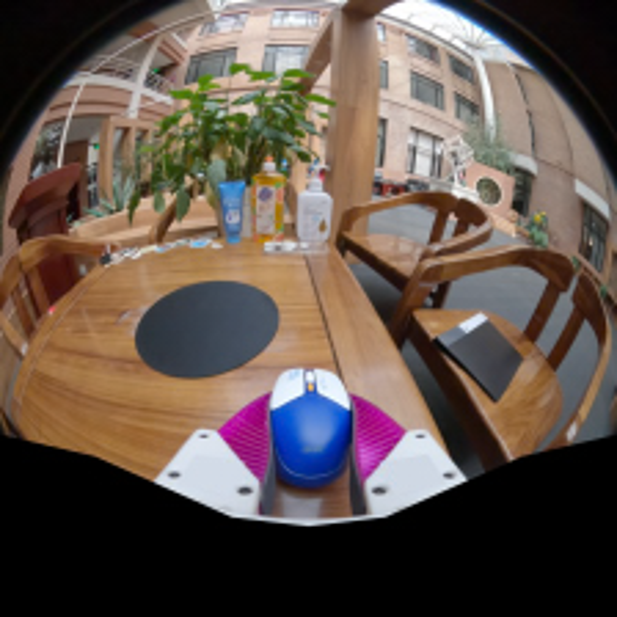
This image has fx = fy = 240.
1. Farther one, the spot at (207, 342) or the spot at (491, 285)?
Of the spot at (207, 342) and the spot at (491, 285), the more remote from the camera is the spot at (491, 285).
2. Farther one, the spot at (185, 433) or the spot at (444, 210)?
Of the spot at (185, 433) and the spot at (444, 210), the more remote from the camera is the spot at (444, 210).
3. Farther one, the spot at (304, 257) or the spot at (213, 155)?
Of the spot at (304, 257) and the spot at (213, 155), the more remote from the camera is the spot at (213, 155).
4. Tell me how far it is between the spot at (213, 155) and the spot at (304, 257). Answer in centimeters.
distance from the spot at (213, 155) to the spot at (304, 257) is roughly 65.8 centimetres
